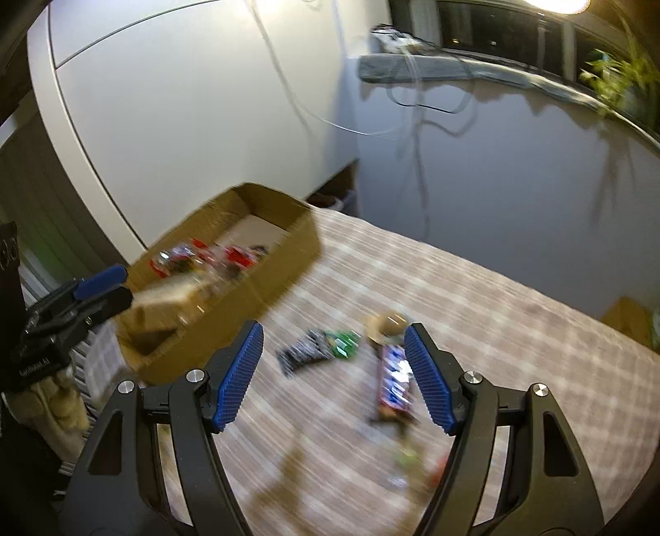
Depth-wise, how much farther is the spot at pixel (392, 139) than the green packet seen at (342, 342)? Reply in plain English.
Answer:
0.410 meters behind.
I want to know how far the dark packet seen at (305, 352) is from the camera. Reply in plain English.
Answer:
Roughly 0.216 meters from the viewpoint.
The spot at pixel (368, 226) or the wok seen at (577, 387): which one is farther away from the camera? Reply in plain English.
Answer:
I'd need a view that shows the wok, and this one doesn't.
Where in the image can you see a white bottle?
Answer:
I can't tell, because I don't see any white bottle.
